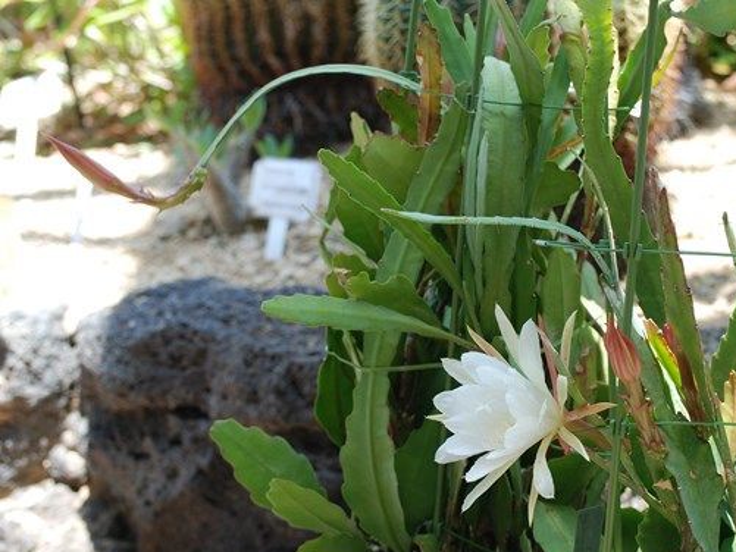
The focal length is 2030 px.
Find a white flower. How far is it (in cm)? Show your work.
Pixel: (506, 413)
Edges: (501, 310), (529, 523)
Size in pixels = √((529 − 501)² + (523 − 310)²) = 215 px
True size ≈ 16.0 cm
Depth = focal length × true size ÷ size in pixels = 2030 × 16.0 ÷ 215 = 151.1 cm
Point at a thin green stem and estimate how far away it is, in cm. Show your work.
Pixel: (293, 78)
Edges: (196, 166), (401, 75)
Size in pixels = √((401 − 196)² + (166 − 75)²) = 224 px
True size ≈ 18.7 cm
Depth = focal length × true size ÷ size in pixels = 2030 × 18.7 ÷ 224 = 169.5 cm
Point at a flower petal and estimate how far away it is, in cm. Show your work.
Pixel: (541, 479)
Edges: (531, 524), (547, 436)
Size in pixels = √((547 − 531)² + (524 − 436)²) = 89 px
True size ≈ 6.6 cm
Depth = focal length × true size ÷ size in pixels = 2030 × 6.6 ÷ 89 = 150.5 cm
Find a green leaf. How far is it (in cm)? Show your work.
Pixel: (384, 347)
Edges: (366, 527), (454, 104)
Size in pixels = √((454 − 366)² + (527 − 104)²) = 432 px
True size ≈ 37.2 cm
Depth = focal length × true size ÷ size in pixels = 2030 × 37.2 ÷ 432 = 174.8 cm
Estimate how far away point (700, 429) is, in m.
1.553
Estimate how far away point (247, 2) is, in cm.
389.1
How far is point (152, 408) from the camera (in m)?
2.934
